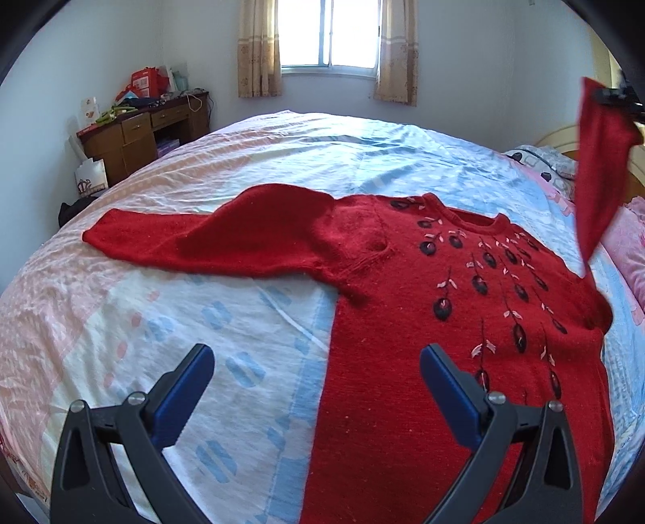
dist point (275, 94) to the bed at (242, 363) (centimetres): 220.7
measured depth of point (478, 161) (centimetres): 68.0
